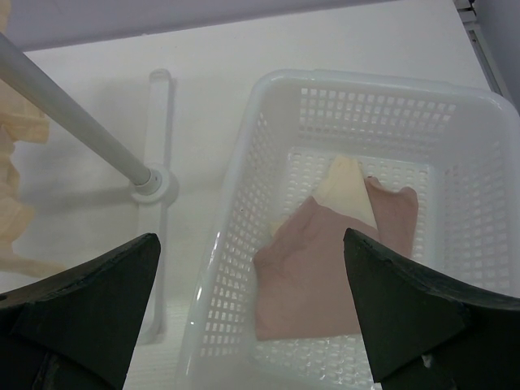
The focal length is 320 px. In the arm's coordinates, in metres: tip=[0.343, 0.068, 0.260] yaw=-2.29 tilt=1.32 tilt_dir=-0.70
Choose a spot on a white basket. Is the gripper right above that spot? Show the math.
White basket: pixel (443, 140)
Spot straight below the gripper: (279, 300)
Error right in the picture ≈ 0.194 m
Error up in the picture ≈ 0.165 m
Picture right, in the arm's axes = (cos(yaw), sin(yaw)) = (cos(-2.29), sin(-2.29)) = (-0.659, -0.752)
Picture up, in the arm's axes = (-sin(yaw), cos(yaw)) = (0.752, -0.659)
Move = error right × picture right + error up × picture up = 0.194 × (-0.659, -0.752) + 0.165 × (0.752, -0.659) = (-0.004, -0.255) m
Target = tip + move = (0.343, 0.068) + (-0.004, -0.255) = (0.339, -0.187) m
Length of the move = √((-0.004)² + (-0.255)²) = 0.255 m
Lined up (within 0.02 m)? 0.255 ≥ 0.02, so no
